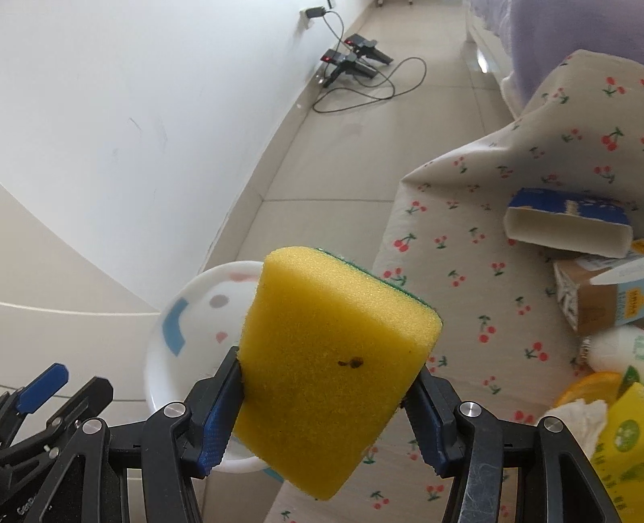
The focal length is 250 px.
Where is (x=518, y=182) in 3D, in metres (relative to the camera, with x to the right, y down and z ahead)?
(0.164, -0.074, 0.190)

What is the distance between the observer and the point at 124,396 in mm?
289

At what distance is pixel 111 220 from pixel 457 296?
490 mm

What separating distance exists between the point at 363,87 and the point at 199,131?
2.668 ft

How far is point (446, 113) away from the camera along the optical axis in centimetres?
80.5

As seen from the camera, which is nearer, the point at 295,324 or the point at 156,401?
the point at 295,324

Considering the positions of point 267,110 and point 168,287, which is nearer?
point 168,287

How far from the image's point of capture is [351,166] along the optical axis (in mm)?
781

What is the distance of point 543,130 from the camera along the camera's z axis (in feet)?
0.469

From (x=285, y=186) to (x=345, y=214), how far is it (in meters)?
0.231

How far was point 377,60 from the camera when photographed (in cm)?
104.6

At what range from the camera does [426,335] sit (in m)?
0.078

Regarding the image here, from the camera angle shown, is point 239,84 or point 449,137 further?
point 449,137

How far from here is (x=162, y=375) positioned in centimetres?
22.1

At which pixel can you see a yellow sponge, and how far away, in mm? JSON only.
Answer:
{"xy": [330, 345], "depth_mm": 84}

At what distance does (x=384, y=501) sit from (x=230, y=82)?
2.617ft

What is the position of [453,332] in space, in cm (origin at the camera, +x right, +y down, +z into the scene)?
(9.4, 4.5, 18.7)

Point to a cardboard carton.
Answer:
[595,298]

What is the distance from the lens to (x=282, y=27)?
2.288 feet
